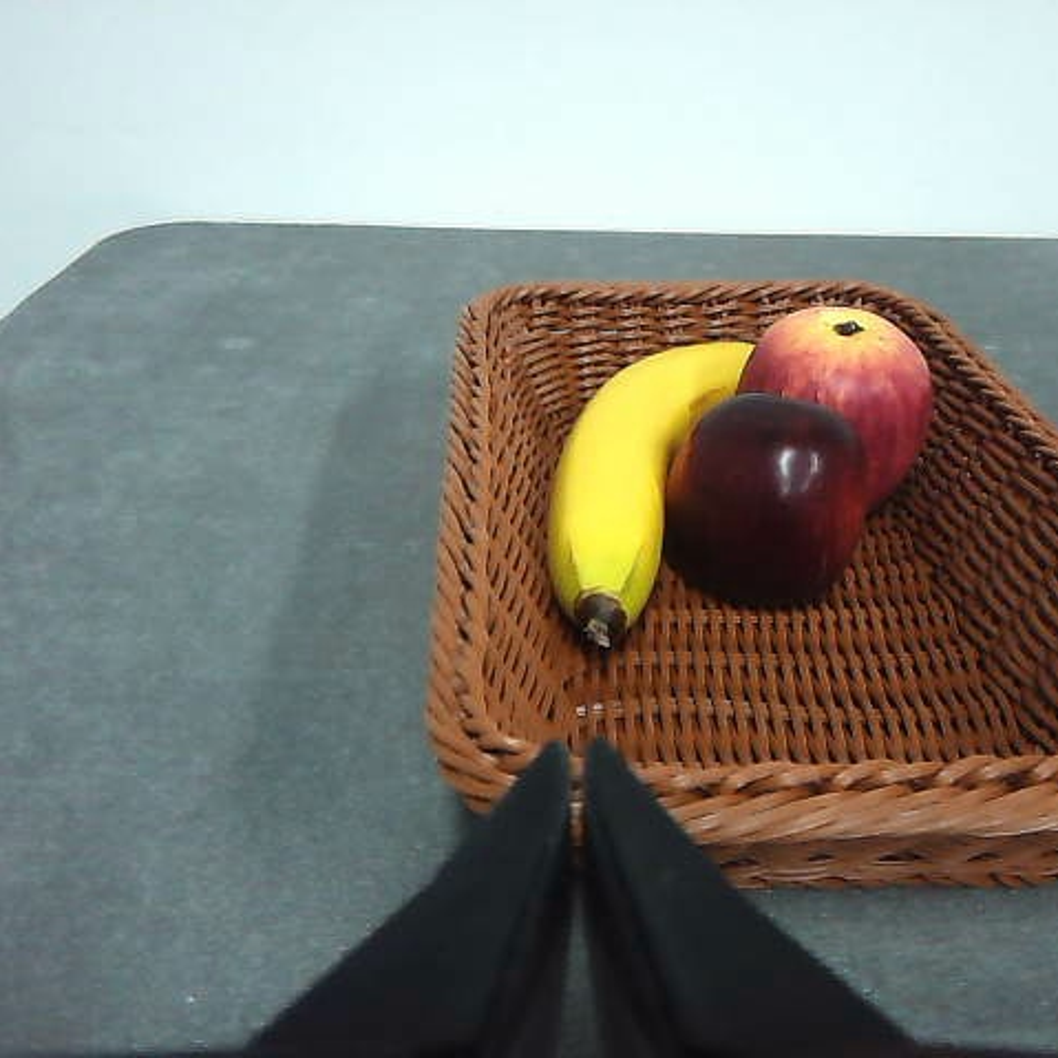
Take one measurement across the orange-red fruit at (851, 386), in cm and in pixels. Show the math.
Actual size ≈ 6.7 cm
Opposite edges: (777, 321), (920, 447)
Size in pixels = √((920 - 777)² + (447 - 321)²) = 191 px
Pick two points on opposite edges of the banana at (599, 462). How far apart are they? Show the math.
Actual size ≈ 3.8 cm
Opposite edges: (564, 448), (664, 490)
Size in pixels = √((664 - 564)² + (490 - 448)²) = 108 px
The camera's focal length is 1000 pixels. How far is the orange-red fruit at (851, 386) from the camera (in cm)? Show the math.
Distance = focal length · actual size / size in pixels = 1000 · 6.7 / 191 = 35.1 cm
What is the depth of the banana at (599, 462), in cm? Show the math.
Distance = focal length · actual size / size in pixels = 1000 · 3.8 / 108 = 35.2 cm
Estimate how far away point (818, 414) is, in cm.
31.3
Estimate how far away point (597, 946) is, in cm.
10.9
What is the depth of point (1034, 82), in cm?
67.9
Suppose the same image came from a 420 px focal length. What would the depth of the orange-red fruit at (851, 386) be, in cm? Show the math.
Distance = focal length · actual size / size in pixels = 420 · 6.7 / 191 = 14.7 cm
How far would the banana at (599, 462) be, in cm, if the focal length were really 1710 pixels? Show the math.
Distance = focal length · actual size / size in pixels = 1710 · 3.8 / 108 = 60.2 cm
